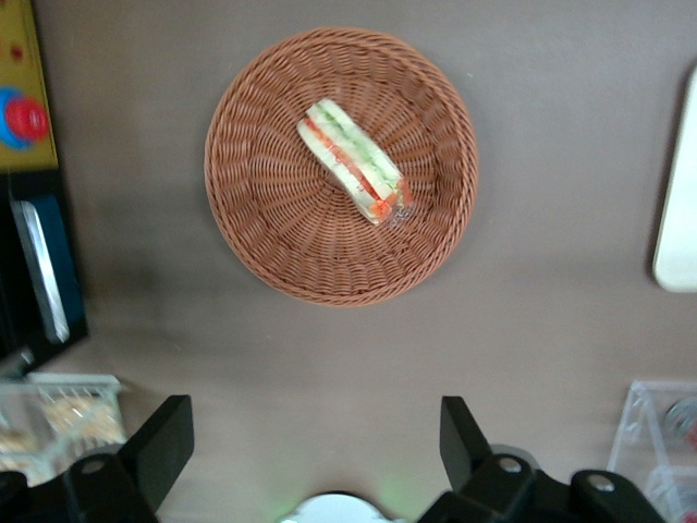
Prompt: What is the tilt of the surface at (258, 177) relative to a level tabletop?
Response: 1°

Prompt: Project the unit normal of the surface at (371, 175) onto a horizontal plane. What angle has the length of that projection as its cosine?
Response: 54°

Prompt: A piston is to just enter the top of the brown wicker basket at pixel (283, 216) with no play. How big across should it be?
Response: 27.4 cm

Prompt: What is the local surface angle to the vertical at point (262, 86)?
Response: 31°

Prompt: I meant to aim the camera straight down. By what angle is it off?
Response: 19°

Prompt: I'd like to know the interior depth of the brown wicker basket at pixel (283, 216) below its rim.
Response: 4.3 cm

